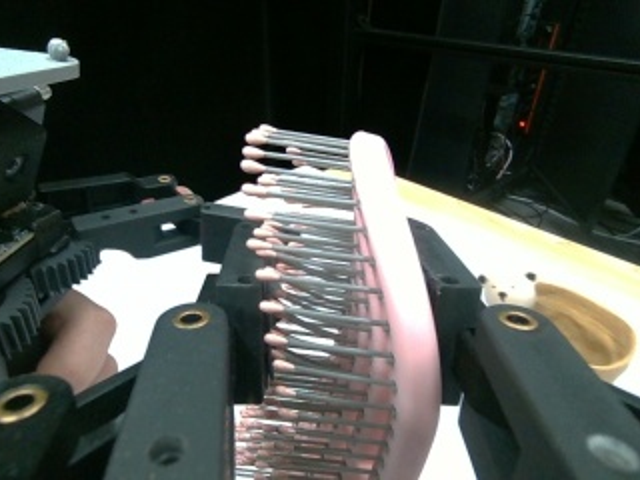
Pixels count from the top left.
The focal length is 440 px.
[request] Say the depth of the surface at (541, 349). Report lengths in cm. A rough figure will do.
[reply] I'd estimate 7 centimetres.
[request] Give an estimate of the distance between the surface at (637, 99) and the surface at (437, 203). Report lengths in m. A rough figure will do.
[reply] My estimate is 1.18 metres.
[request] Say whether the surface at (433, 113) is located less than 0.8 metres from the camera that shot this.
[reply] No.
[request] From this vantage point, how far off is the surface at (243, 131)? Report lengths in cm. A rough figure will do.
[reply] That's 139 centimetres.
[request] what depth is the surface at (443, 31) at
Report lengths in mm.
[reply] Depth: 1307 millimetres.
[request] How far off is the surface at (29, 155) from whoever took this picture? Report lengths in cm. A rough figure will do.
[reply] Somewhere near 14 centimetres.
